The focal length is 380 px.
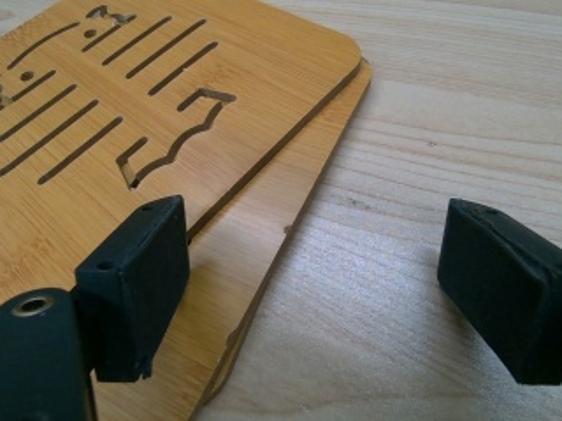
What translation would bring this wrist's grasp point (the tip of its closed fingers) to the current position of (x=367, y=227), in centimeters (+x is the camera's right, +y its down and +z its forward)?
(1.7, -0.3, 0.3)

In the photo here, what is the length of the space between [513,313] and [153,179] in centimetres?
9.4

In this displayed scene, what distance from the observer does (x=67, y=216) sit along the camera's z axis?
0.382 feet

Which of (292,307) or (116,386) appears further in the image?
(292,307)

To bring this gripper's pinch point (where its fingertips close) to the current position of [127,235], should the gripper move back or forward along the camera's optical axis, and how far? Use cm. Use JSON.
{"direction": "back", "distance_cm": 3.8}

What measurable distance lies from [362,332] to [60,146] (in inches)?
4.57

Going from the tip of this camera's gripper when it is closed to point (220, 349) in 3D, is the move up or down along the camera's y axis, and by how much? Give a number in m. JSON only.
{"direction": "down", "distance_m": 0.027}

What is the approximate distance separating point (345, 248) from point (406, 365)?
0.04 metres

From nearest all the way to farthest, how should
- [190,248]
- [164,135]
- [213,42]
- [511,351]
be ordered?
[511,351]
[190,248]
[164,135]
[213,42]

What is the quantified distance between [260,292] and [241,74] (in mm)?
82

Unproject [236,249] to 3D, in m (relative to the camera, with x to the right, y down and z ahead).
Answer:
(-0.013, 0.011, 0.109)

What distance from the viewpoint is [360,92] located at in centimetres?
13.6

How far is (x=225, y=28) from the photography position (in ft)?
0.51

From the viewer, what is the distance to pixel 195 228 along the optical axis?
0.11m

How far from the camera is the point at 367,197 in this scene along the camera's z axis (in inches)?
4.74

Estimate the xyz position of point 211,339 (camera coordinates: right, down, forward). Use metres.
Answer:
(-0.018, 0.033, 0.098)

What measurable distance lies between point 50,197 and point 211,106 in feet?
0.20

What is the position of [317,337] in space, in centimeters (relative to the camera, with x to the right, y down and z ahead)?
(1.0, 3.4, 10.1)

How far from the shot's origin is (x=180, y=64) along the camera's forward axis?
0.15 meters

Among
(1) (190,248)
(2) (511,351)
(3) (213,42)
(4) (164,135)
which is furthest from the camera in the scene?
(3) (213,42)

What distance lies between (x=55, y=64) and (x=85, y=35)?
1.9 cm

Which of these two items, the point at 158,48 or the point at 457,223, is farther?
the point at 158,48

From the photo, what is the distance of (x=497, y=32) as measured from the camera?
15.2 cm

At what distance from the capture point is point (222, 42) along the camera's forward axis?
0.15 m

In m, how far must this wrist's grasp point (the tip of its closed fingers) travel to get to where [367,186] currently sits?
0.03

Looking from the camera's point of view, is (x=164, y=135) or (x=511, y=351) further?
(x=164, y=135)

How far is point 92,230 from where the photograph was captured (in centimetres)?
10.1
